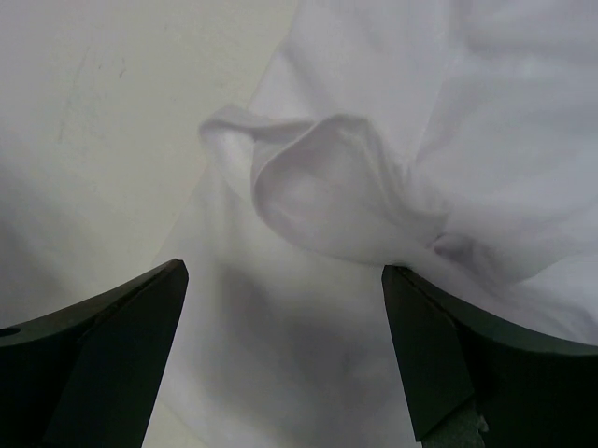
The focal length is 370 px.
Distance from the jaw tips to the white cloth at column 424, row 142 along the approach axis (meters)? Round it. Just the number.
0.06
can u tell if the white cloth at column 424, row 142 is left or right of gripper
right
